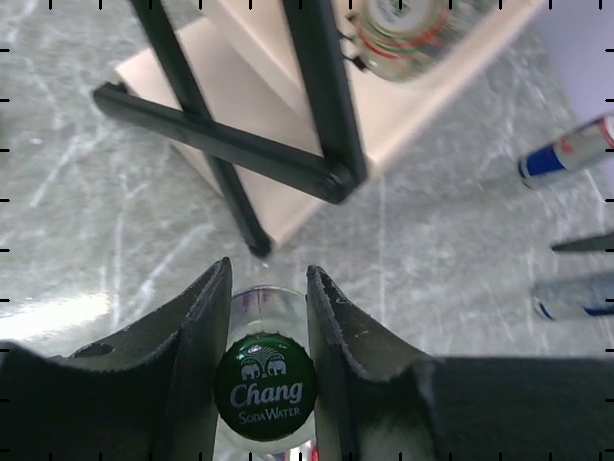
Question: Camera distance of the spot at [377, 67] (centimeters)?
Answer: about 27.1 centimetres

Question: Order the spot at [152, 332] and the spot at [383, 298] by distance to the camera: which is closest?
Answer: the spot at [152, 332]

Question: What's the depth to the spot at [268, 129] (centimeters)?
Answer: about 47.1 centimetres

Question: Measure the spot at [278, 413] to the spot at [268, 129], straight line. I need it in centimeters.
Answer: about 40.0 centimetres

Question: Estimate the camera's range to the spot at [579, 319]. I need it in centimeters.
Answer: about 54.1 centimetres

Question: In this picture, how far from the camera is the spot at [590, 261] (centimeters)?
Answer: about 63.8 centimetres

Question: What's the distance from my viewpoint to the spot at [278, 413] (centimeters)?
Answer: about 10.4 centimetres

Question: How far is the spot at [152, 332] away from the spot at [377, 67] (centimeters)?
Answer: about 23.5 centimetres

